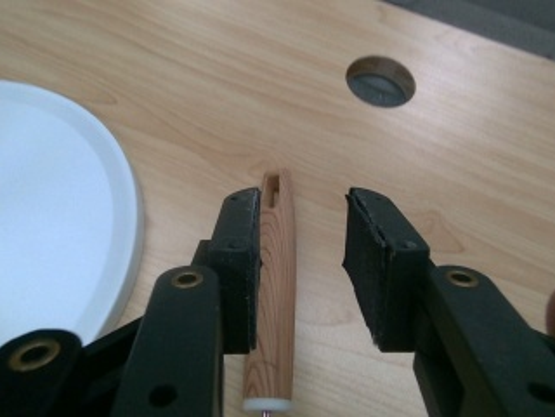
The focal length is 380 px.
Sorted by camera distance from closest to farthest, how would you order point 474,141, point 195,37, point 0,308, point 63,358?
point 63,358 < point 0,308 < point 474,141 < point 195,37

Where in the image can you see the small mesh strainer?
(274, 287)

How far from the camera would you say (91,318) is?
173 millimetres

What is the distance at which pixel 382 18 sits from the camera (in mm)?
294

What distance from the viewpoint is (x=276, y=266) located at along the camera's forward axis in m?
0.179

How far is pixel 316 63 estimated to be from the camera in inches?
10.53

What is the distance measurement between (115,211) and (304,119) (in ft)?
0.419

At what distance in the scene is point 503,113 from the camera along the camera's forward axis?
258 millimetres

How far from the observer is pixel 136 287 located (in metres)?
0.192

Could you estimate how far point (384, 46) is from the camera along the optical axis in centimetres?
28.1

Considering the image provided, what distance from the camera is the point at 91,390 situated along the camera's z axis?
59mm

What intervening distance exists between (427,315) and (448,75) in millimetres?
249

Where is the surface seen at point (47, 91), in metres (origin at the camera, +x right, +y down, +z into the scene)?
(-0.139, -0.071, 0.228)

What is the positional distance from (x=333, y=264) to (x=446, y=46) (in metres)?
0.201

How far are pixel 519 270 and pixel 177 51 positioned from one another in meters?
0.258

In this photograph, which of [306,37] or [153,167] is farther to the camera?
[306,37]

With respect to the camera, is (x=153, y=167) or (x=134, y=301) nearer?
(x=134, y=301)

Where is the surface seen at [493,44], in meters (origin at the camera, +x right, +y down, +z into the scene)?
(0.169, -0.128, 0.290)
